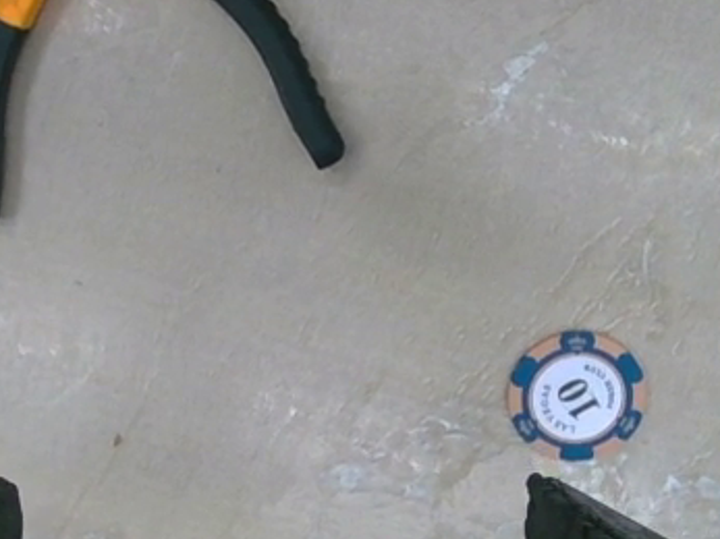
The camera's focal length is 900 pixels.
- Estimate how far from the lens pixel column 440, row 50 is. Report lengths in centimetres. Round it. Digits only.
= 26
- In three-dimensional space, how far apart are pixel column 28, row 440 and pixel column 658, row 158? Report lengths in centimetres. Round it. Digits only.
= 21
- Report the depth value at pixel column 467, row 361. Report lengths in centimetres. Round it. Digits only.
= 27
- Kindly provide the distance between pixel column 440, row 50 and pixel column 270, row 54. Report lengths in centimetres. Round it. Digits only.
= 5
